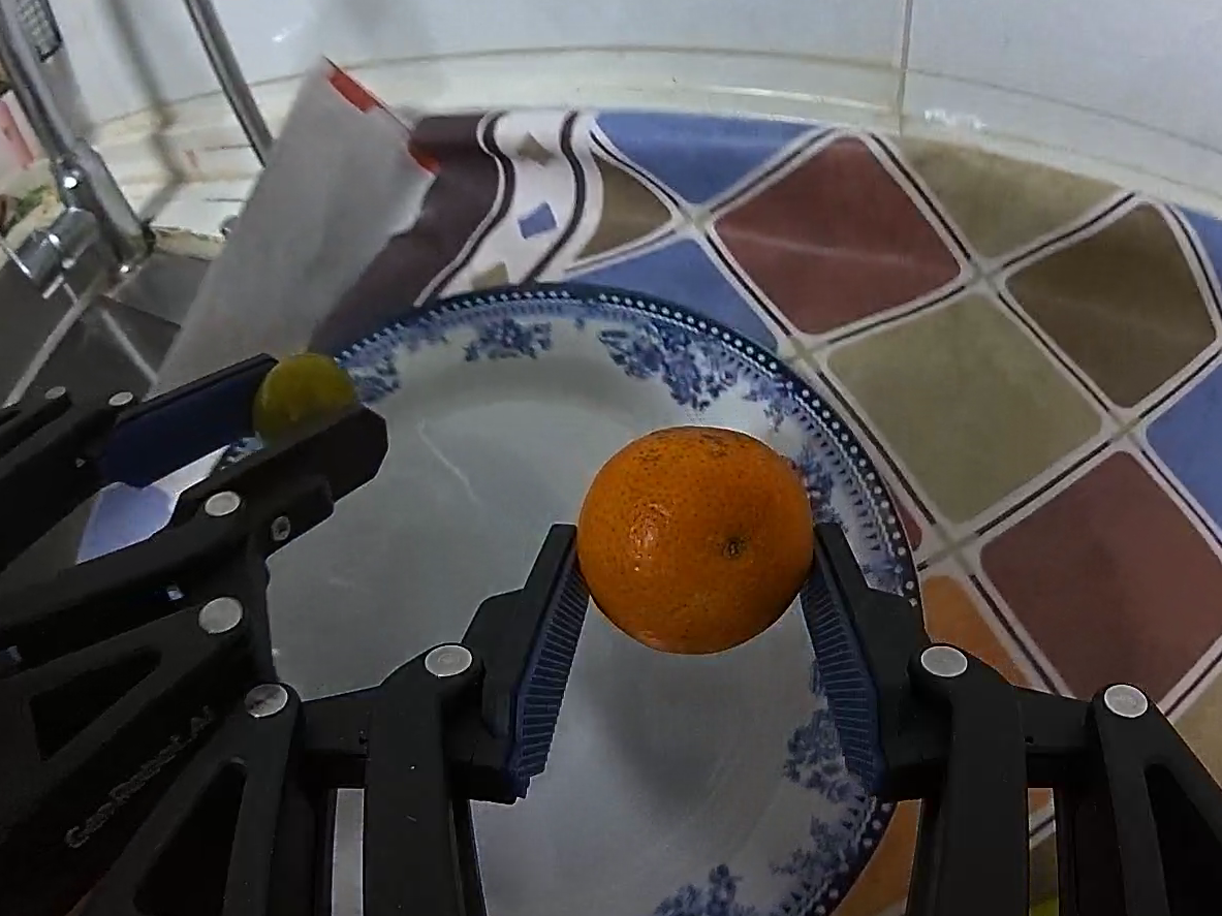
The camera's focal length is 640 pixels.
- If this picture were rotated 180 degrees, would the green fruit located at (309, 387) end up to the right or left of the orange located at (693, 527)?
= right
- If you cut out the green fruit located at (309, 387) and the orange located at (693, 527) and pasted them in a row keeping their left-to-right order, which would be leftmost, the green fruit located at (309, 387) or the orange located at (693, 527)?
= the green fruit
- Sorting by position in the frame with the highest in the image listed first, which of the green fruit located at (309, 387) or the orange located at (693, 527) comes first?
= the green fruit
